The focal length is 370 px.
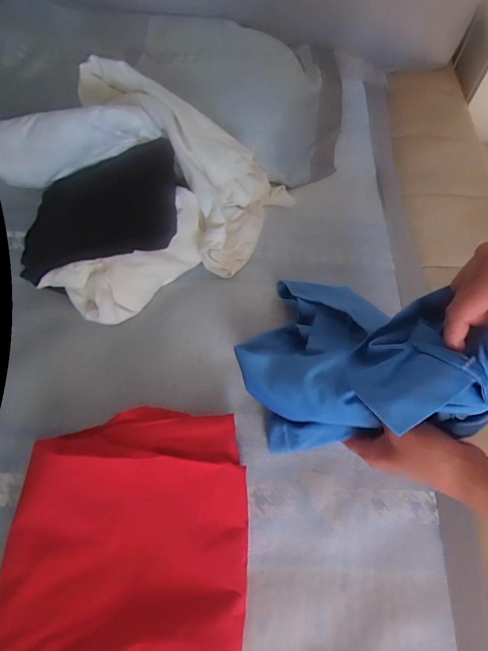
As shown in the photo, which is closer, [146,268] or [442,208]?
[146,268]

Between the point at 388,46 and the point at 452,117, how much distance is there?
214 mm

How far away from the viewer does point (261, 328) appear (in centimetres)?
50.9

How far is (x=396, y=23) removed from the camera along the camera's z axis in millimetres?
794

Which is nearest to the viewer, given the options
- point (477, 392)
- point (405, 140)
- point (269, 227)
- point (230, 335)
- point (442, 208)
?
point (477, 392)

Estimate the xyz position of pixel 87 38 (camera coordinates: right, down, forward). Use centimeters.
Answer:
(-28.5, -52.3, 68.4)

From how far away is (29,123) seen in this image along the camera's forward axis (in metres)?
0.485

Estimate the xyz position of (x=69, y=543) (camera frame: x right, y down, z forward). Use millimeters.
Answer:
(-167, 209, 359)

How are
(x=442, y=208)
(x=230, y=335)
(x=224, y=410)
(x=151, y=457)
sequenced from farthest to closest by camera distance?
(x=442, y=208) → (x=230, y=335) → (x=224, y=410) → (x=151, y=457)

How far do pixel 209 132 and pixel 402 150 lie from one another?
429 millimetres

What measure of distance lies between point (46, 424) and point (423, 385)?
409 mm

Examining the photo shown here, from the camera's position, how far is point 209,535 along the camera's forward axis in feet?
1.200

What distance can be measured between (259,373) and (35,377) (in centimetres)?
28.3

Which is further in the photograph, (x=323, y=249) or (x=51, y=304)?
(x=323, y=249)

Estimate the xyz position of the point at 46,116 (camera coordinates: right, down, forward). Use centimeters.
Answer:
(-24.3, -25.8, 46.2)

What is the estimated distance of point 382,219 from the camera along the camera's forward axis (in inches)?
24.92

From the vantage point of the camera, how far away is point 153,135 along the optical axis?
0.497m

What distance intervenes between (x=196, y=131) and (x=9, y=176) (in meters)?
0.286

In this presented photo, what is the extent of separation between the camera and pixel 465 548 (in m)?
0.426

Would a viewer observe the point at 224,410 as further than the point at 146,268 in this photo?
No

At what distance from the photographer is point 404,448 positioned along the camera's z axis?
32.1cm

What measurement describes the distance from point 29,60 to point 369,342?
29.20 inches

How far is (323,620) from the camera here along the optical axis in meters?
0.369
